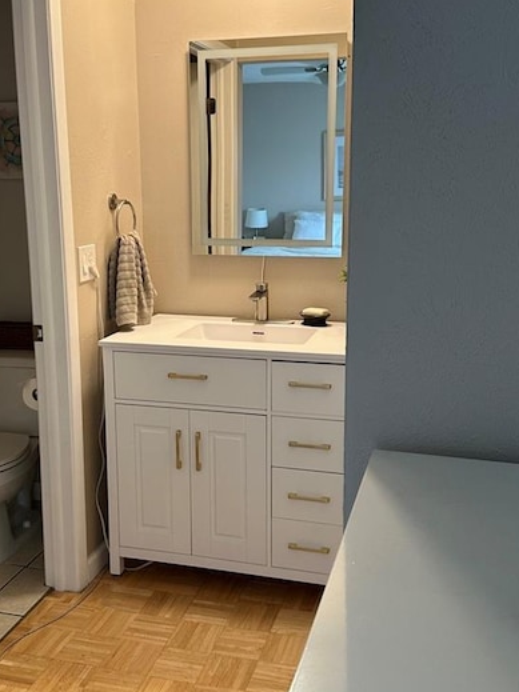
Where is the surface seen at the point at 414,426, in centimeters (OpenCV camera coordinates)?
(27, 14, 143)

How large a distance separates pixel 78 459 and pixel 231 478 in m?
0.53

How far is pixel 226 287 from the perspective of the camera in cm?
321

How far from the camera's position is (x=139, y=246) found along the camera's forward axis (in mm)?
3012

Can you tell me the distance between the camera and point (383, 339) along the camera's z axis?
1.42m

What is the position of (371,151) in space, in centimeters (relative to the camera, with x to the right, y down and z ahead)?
(18, -32, 135)

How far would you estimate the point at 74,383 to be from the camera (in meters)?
2.73

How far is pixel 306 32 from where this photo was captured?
295cm

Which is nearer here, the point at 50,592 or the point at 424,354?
the point at 424,354

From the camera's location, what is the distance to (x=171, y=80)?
10.2 ft

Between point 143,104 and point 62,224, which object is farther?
point 143,104

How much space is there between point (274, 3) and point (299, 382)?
4.54 ft

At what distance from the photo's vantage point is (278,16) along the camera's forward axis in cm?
297

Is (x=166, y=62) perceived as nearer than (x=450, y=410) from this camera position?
No

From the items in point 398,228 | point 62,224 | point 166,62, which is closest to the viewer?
point 398,228

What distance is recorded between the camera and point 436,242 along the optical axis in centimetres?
136

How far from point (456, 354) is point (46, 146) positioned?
5.37 feet

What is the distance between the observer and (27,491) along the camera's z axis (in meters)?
3.40

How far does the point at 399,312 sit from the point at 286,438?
4.52ft

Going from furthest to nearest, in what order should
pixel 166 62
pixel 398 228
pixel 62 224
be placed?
pixel 166 62
pixel 62 224
pixel 398 228

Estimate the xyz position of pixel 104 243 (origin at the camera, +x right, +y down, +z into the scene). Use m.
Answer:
(-0.55, -0.37, 2.93)

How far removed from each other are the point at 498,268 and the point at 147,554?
1.97m

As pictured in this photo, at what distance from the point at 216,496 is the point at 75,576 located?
572mm
